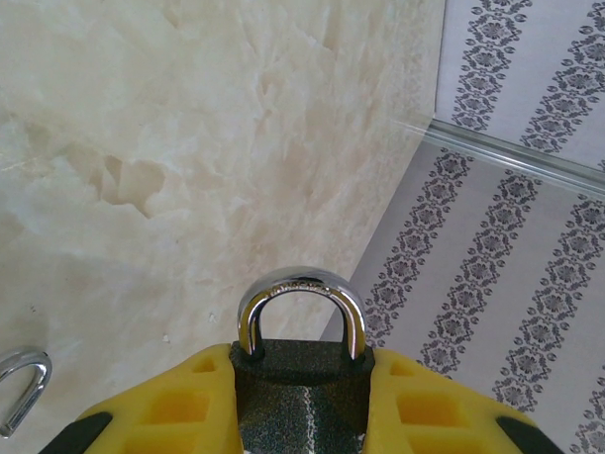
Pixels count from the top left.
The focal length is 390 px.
Q: How far from the camera would you say the small dark padlock at x=301, y=392 is?
[1] 7.7cm [2] 15.8cm [3] 65.9cm [4] 32.3cm
A: [1] 7.7cm
Q: Depth of the point at x=554, y=124 from the viewer?
[1] 65.9cm [2] 41.7cm [3] 26.4cm [4] 104.1cm
A: [1] 65.9cm
Q: Of the point at x=42, y=88 and the point at x=198, y=209, which is a longer way from the camera?
[1] the point at x=42, y=88 [2] the point at x=198, y=209
A: [2] the point at x=198, y=209
Q: How far is the point at x=114, y=358 from where the picture was taken?
[1] 10.0cm [2] 15.2cm [3] 23.0cm [4] 35.0cm
A: [3] 23.0cm
